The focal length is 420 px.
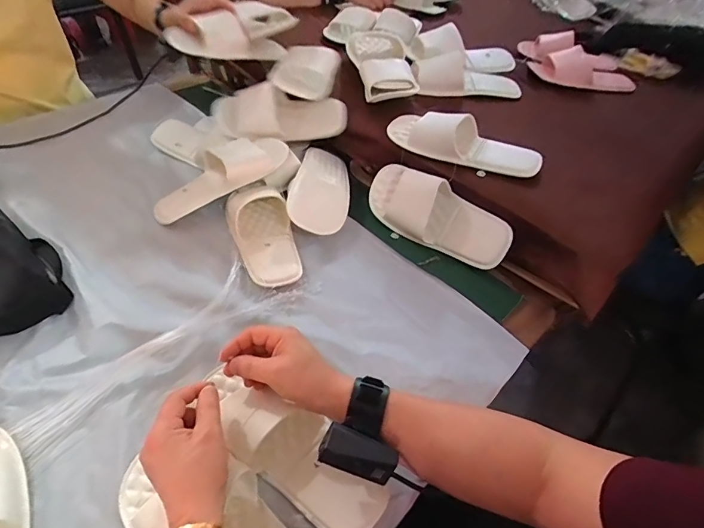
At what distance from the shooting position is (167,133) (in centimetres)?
79.9

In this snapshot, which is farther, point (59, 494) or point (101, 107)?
point (101, 107)

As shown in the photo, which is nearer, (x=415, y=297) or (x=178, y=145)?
(x=415, y=297)

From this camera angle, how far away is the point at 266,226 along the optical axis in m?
0.676

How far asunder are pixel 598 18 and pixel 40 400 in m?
1.394

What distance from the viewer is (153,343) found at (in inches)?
20.79

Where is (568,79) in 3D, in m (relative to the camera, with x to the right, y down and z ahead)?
(0.457, -0.389, 0.893)

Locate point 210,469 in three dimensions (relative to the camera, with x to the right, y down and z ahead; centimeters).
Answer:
(-11.9, 17.2, 35.5)

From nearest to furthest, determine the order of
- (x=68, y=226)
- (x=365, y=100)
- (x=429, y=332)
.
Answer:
1. (x=429, y=332)
2. (x=68, y=226)
3. (x=365, y=100)

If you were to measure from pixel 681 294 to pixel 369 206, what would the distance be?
852 millimetres

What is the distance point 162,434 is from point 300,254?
337mm

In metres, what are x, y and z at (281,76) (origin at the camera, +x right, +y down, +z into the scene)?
(-0.128, -0.339, 0.766)

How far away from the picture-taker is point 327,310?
591 mm

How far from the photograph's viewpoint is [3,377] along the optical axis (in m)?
0.489

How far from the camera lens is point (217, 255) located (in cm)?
63.4

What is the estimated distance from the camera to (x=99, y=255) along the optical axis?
61.8 centimetres

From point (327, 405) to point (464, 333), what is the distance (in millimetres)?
251

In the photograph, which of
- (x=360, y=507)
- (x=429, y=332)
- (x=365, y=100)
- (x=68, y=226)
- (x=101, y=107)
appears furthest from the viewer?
(x=101, y=107)

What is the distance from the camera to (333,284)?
61.7 centimetres

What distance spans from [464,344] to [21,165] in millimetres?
787

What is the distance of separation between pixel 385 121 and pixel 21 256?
1.919 feet

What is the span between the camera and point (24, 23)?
855mm

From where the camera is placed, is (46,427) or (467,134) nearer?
(46,427)
